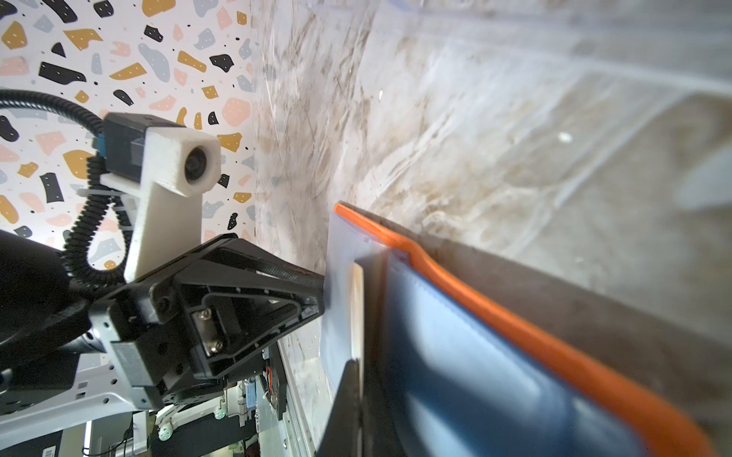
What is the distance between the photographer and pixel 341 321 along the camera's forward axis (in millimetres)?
136

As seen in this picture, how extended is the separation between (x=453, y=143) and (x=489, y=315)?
0.046 meters

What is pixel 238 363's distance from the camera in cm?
15.4

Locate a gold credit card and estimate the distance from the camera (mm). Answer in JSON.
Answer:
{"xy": [358, 309], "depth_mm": 107}

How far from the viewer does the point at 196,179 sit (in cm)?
14.8

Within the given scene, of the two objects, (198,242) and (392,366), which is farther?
(198,242)

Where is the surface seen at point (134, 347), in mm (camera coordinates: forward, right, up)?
(125, -111, -55)

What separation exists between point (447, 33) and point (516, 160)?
0.044 m

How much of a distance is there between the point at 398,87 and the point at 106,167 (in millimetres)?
158

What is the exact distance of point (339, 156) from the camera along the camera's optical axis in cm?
15.3

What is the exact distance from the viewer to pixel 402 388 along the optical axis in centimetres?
8.7

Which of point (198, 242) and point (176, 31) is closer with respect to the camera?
point (198, 242)

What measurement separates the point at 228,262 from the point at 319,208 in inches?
2.78

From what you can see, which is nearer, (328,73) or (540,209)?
(540,209)

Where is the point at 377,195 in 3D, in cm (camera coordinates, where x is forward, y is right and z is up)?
(11.7, 0.7, 1.3)

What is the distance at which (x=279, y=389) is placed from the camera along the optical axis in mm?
331

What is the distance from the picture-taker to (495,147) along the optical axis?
6.5 centimetres

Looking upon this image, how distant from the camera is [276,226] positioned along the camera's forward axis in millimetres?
348
